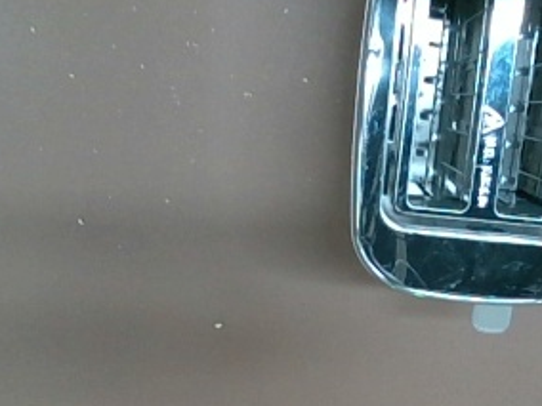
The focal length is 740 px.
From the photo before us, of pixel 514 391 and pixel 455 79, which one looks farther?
pixel 514 391

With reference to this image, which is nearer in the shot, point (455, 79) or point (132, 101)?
point (455, 79)

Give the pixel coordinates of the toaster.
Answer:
[502, 153]

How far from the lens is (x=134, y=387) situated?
649mm

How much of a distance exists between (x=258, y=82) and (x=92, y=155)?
14.9 centimetres

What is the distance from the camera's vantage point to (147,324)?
64.0cm

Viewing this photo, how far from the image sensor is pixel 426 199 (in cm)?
44.9

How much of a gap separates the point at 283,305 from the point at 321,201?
0.095 m

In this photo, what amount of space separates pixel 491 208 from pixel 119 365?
1.216ft

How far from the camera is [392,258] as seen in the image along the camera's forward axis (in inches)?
16.91

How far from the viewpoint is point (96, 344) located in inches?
25.48

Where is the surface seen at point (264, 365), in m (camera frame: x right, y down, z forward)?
(-0.005, 0.140, 0.633)

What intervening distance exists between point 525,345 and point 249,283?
242 millimetres

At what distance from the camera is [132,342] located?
2.112ft

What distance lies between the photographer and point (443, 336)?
2.010ft

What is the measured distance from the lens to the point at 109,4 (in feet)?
2.001

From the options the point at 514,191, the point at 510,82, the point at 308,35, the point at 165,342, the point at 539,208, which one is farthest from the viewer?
the point at 165,342

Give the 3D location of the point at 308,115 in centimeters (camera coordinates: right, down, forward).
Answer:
(3.1, -7.0, 60.2)
